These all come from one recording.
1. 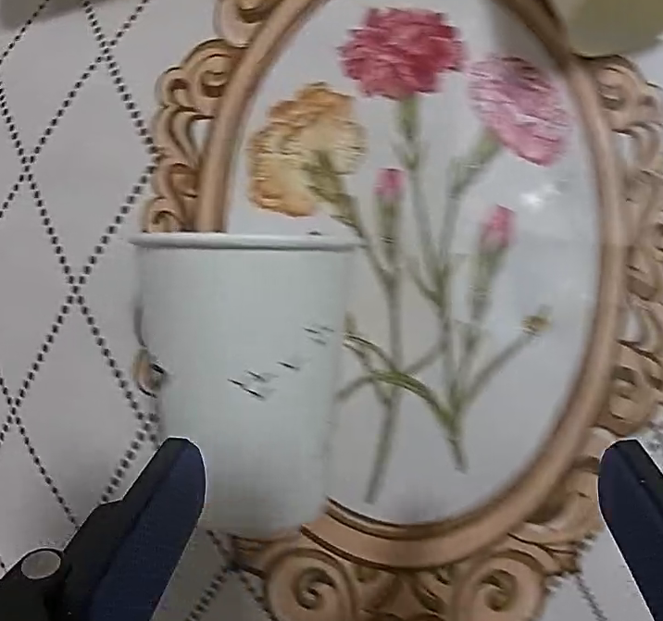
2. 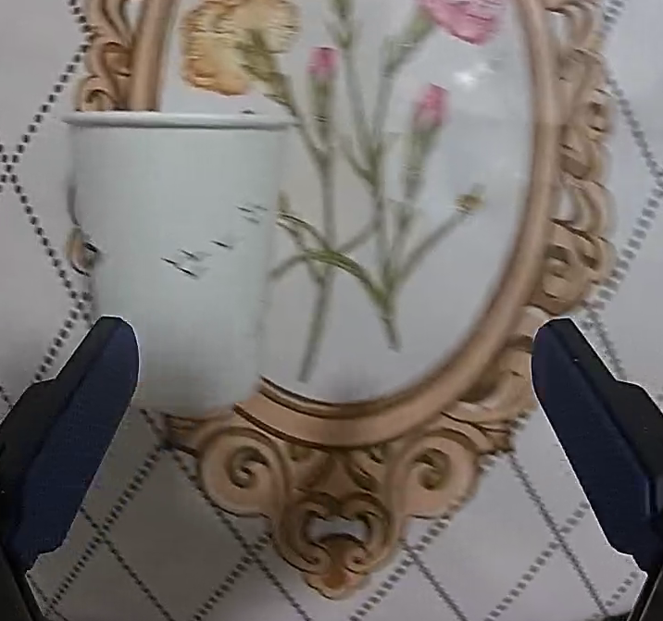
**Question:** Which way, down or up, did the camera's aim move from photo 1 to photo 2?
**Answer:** down

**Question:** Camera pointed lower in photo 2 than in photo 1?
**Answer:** yes

